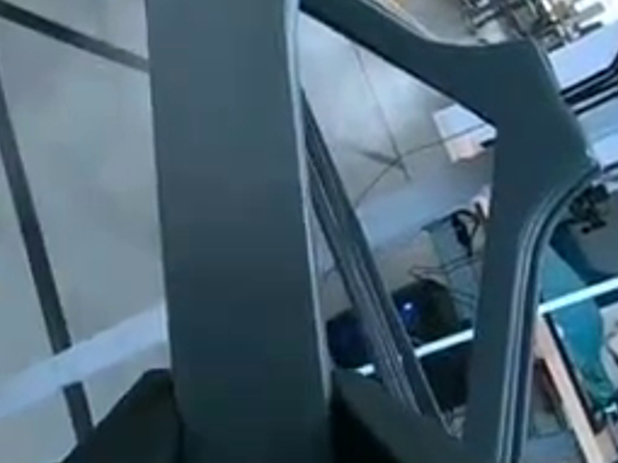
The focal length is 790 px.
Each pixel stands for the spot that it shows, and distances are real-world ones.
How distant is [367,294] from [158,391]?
1.367 ft

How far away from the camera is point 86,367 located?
2.134ft

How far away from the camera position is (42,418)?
1.760 m

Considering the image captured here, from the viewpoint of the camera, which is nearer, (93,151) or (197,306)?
(197,306)

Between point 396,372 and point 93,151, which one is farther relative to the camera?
point 93,151

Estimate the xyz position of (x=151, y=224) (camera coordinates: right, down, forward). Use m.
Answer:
(-0.523, -0.023, 2.547)

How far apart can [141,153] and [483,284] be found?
2362 mm

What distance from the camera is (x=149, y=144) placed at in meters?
2.762

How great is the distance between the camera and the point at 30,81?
91.11 inches

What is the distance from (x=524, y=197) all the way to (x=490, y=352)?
0.283 feet

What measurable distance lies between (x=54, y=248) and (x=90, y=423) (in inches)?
19.60

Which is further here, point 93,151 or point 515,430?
point 93,151

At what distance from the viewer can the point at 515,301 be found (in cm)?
44.6

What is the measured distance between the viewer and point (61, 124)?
235.5 centimetres

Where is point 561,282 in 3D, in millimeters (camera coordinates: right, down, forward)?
(866, 184, 2913)

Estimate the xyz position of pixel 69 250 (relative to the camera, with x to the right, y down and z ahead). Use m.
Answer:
(-0.674, 0.054, 2.129)

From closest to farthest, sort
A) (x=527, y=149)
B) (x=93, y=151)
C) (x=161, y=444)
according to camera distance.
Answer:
(x=161, y=444)
(x=527, y=149)
(x=93, y=151)

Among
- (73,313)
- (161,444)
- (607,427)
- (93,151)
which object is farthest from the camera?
(607,427)

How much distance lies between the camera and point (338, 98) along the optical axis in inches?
176.00

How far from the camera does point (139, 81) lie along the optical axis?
9.554 ft

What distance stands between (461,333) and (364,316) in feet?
7.768

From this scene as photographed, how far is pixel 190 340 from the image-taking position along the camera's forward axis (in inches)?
3.57

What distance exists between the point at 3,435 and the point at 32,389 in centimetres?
109.4
